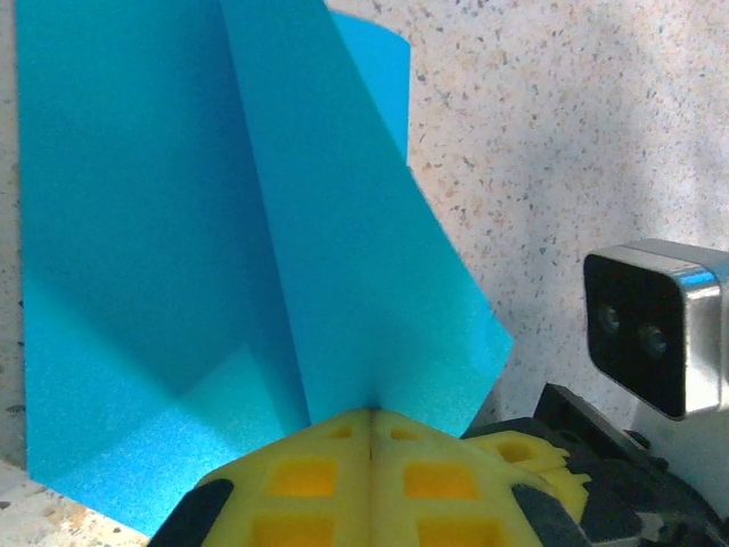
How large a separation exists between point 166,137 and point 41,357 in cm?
5.0

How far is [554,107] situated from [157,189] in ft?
0.53

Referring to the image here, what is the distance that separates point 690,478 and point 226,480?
0.14 metres

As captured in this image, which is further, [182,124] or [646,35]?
[646,35]

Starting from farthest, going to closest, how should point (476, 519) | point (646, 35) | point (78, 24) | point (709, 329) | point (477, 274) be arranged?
1. point (646, 35)
2. point (477, 274)
3. point (709, 329)
4. point (78, 24)
5. point (476, 519)

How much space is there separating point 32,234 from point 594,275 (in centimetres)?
14.6

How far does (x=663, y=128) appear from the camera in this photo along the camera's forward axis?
10.10 inches

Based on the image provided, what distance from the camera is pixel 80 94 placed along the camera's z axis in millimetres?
84

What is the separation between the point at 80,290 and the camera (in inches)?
3.39

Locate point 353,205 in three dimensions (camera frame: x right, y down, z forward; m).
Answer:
(-0.002, -0.013, 0.087)

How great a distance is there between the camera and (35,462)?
8.5 centimetres

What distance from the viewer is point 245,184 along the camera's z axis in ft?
0.34

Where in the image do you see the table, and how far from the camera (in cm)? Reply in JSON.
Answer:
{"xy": [592, 137], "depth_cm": 20.7}

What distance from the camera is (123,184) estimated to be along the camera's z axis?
8.9 cm

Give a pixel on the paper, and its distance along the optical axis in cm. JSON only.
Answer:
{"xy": [171, 228], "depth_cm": 9.5}

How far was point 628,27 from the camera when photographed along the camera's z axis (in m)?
0.22

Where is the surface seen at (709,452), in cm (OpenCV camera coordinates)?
(9.7, 5.1, 12.4)

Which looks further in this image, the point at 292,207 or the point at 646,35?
the point at 646,35

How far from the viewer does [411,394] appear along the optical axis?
3.81 inches
